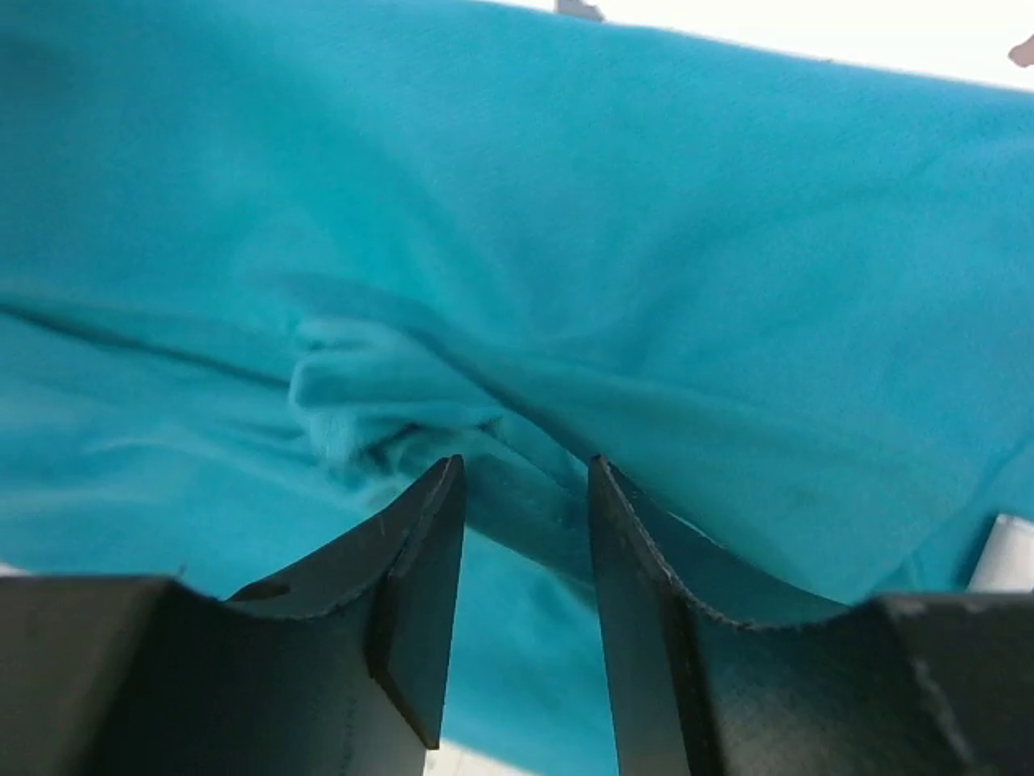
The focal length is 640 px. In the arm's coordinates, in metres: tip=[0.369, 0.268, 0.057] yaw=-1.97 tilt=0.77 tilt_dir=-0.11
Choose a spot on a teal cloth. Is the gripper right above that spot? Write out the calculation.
Teal cloth: pixel (328, 246)
Where the gripper would land: (549, 450)
Error right in the picture ≈ -0.067 m
Error up in the picture ≈ 0.055 m
Picture right, in the arm's axes = (cos(yaw), sin(yaw)) = (cos(-1.97), sin(-1.97)) = (-0.389, -0.921)
Picture up, in the arm's axes = (-sin(yaw), cos(yaw)) = (0.921, -0.389)
Move = error right × picture right + error up × picture up = -0.067 × (-0.389, -0.921) + 0.055 × (0.921, -0.389) = (0.077, 0.040) m
New position = tip + move = (0.369, 0.268) + (0.077, 0.040) = (0.446, 0.308) m
Length of the move = √(0.077² + 0.040²) = 0.087 m
Lined up (within 0.02 m)? 0.087 ≥ 0.02, so no
